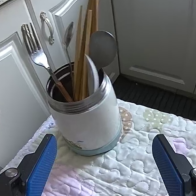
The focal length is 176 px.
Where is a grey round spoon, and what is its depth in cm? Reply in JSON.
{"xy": [103, 46], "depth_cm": 20.4}
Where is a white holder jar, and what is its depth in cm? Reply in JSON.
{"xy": [89, 121], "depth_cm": 21.8}
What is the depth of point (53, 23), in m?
0.492
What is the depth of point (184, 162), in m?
0.078
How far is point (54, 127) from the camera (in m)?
0.330
